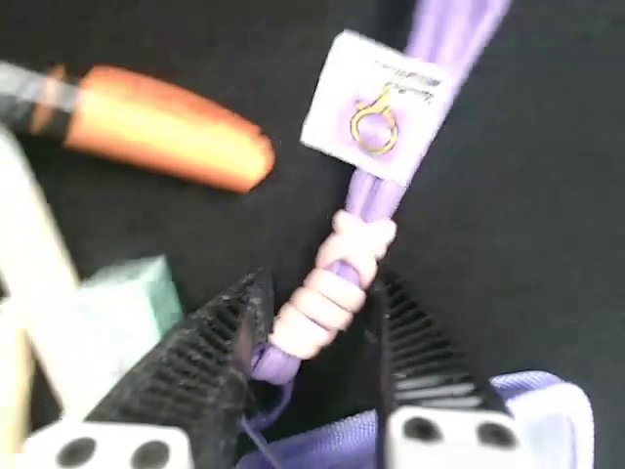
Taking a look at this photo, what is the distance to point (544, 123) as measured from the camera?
0.146 m

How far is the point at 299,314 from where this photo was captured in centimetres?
12.6

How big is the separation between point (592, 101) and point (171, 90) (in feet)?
0.447

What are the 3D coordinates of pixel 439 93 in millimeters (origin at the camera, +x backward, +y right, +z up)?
(-124, 37, 38)

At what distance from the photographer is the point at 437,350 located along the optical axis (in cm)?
9.8

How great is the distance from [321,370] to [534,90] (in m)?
0.115

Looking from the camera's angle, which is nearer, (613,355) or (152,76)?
(152,76)

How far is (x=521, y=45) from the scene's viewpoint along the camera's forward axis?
13.9 cm

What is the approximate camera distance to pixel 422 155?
0.135m

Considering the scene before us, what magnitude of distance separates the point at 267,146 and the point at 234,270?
0.039 m

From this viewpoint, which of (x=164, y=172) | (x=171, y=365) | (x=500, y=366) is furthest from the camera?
(x=500, y=366)

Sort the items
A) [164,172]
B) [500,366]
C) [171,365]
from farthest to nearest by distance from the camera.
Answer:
[500,366] → [164,172] → [171,365]

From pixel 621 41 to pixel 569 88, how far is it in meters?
0.027

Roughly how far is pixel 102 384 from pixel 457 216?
11.4 cm

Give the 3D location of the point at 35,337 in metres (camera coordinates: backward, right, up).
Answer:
(-0.113, -0.069, -0.027)

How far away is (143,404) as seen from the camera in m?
0.084

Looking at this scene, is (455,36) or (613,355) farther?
(613,355)

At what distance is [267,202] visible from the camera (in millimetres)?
133

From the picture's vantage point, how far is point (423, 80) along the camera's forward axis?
12.3 centimetres

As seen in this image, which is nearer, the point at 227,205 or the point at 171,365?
the point at 171,365

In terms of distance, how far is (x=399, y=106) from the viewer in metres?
0.125

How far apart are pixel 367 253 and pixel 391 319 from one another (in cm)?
2.3

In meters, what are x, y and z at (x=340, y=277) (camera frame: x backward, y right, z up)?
(-0.127, 0.009, -0.013)
